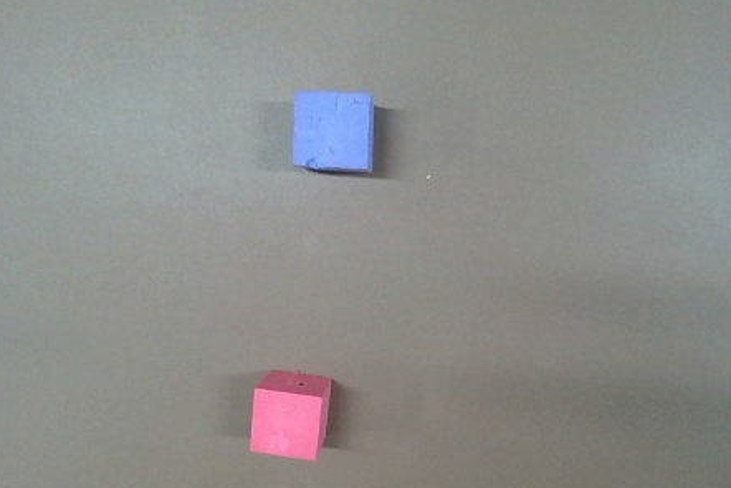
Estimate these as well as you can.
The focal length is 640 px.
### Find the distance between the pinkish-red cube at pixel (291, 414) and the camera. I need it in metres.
0.554 m

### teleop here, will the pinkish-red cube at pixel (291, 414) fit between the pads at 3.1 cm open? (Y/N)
N

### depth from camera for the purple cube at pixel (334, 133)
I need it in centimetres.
51.0 cm

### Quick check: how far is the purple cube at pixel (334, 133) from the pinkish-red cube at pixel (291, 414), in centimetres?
23.8 cm

